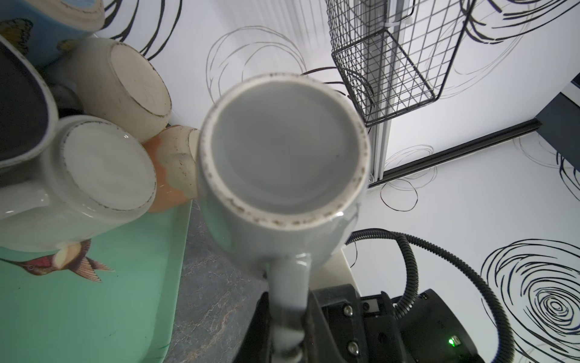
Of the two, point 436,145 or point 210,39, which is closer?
point 210,39

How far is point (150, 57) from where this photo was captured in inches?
12.31

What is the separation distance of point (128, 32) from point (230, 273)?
40.3 cm

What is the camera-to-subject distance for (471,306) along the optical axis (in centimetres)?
54.5

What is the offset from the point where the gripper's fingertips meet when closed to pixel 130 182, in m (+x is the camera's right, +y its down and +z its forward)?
(-0.130, -0.051, 0.071)

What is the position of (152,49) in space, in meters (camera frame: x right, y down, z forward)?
(-0.205, -0.190, 0.306)

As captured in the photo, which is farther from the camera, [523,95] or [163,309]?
[523,95]

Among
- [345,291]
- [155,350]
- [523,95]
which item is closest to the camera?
[345,291]

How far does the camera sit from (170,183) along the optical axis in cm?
23.7

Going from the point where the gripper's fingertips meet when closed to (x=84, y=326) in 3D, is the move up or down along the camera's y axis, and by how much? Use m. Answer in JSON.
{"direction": "down", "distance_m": 0.065}

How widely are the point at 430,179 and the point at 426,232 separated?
0.181 meters

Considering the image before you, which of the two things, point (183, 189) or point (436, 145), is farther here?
point (436, 145)

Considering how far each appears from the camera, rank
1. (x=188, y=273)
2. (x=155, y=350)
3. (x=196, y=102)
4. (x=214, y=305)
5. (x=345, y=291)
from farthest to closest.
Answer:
1. (x=196, y=102)
2. (x=214, y=305)
3. (x=188, y=273)
4. (x=155, y=350)
5. (x=345, y=291)

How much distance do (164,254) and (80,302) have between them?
0.098 meters

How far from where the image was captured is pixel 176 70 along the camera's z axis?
0.336 meters

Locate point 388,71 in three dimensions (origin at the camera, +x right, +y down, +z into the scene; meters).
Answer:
(0.186, -0.195, 0.375)

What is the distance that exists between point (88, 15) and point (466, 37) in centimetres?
55.7

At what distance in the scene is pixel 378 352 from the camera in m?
0.147

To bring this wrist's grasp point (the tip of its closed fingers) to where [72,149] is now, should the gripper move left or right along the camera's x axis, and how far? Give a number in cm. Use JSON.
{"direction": "left", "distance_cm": 14.2}

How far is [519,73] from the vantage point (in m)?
0.486

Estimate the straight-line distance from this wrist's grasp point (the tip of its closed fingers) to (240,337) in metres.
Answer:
0.365

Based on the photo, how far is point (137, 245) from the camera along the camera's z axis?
0.241 meters

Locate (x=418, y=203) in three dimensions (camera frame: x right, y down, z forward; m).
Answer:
(0.449, 0.063, 0.695)

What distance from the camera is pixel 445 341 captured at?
0.181 metres

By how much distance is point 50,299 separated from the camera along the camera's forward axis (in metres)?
0.160

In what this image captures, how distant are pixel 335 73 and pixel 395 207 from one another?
1.659 feet
